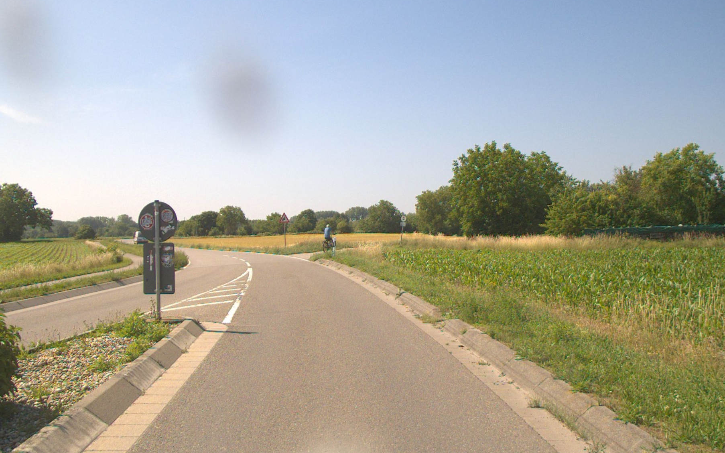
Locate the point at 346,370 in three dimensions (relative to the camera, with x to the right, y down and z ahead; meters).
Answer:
(-0.18, 1.48, 6.98)

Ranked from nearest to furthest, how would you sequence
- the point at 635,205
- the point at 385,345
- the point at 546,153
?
the point at 385,345 < the point at 635,205 < the point at 546,153

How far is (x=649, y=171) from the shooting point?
6671 cm

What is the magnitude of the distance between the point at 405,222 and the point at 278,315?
3757 cm

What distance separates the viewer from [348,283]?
1835 centimetres

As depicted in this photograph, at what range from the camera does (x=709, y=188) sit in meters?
66.0

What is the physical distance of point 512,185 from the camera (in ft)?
223

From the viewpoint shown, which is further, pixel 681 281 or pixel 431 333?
pixel 681 281

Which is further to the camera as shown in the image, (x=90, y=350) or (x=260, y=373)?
(x=90, y=350)

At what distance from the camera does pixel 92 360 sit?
23.5 feet

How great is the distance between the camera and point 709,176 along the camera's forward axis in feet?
223

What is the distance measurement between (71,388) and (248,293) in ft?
32.5

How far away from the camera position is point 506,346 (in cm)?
765

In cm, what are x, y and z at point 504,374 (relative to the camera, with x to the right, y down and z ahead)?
(152, 151, 692)

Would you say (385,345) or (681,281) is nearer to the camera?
(385,345)

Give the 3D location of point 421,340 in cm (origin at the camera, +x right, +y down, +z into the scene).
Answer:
(80, 149, 884)

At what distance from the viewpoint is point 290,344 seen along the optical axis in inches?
333

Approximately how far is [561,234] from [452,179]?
2462cm

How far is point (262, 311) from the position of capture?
12096 millimetres

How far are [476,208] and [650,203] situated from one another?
17219 millimetres

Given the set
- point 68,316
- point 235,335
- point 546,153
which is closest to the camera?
point 235,335

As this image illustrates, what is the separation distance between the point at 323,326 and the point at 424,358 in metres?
2.72

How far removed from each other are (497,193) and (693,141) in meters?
21.1
